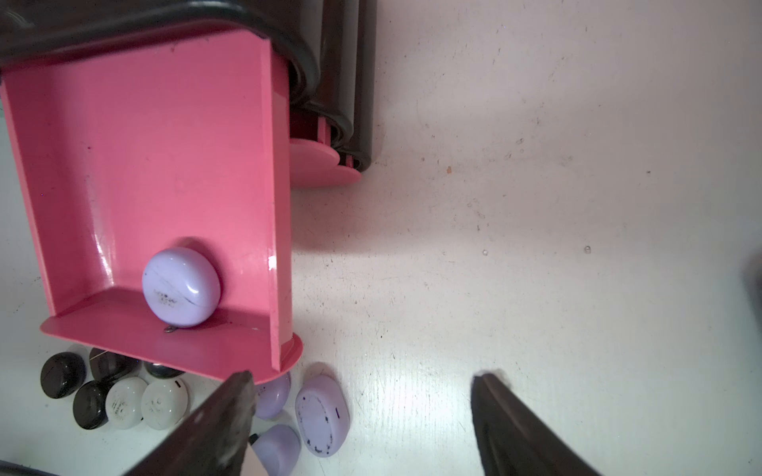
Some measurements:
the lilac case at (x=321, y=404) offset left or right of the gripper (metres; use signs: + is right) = -0.043
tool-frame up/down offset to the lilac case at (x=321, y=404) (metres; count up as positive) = -0.141
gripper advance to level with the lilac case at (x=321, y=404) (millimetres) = 87
